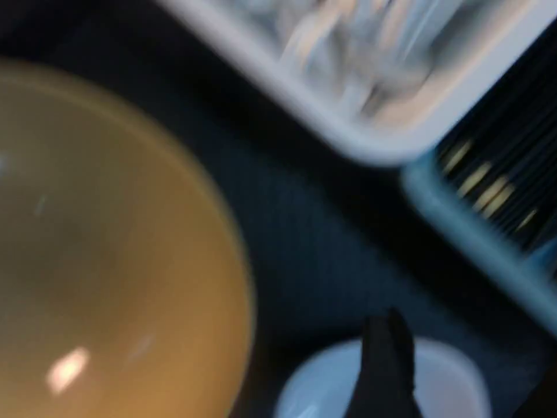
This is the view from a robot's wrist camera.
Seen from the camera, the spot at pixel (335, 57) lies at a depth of 10.0 inches.
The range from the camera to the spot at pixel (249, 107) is 12.7 inches.
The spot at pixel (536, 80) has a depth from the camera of 12.9 inches.
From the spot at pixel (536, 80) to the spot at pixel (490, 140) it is 1.9 inches.
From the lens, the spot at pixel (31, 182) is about 11.8 inches away.
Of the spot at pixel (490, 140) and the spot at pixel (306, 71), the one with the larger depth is the spot at pixel (490, 140).
